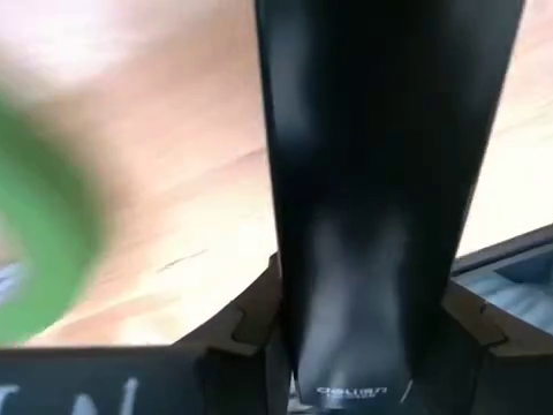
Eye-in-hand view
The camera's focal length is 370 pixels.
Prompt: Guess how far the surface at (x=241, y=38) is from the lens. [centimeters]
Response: 12.7 cm

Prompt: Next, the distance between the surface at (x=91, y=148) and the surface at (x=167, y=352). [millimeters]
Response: 138 mm

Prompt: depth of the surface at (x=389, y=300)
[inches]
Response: 2.7 in

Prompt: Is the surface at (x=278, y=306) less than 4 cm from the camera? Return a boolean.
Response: false

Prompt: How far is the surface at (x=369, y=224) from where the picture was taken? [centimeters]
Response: 6.0 cm

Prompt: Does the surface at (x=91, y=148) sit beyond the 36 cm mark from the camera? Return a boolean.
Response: false

